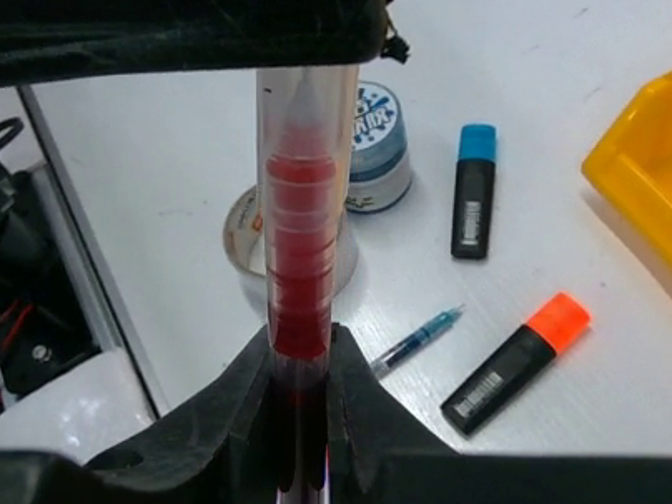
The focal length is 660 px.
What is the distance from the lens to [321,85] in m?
0.07

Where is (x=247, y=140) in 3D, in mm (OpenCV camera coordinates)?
(-73, -91, 533)

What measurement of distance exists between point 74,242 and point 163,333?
0.12 m

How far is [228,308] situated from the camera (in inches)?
18.06

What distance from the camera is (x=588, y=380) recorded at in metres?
0.39

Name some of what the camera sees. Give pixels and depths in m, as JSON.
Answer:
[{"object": "dark red pen", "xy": [301, 343], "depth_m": 0.103}]

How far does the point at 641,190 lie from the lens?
15.53 inches

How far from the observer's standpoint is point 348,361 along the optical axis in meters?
0.12

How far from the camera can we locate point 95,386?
1.441 ft

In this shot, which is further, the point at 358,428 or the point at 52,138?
the point at 52,138

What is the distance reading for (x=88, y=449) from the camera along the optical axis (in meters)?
0.42

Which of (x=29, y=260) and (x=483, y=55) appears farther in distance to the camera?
(x=483, y=55)

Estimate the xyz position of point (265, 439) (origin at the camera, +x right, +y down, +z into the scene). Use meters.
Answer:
(-0.012, 0.031, 0.107)

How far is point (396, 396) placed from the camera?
15.92 inches

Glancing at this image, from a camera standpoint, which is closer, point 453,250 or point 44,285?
point 453,250

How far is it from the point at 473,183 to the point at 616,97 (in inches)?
5.33

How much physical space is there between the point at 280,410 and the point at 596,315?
339 millimetres

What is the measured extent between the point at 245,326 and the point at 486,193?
0.19 m
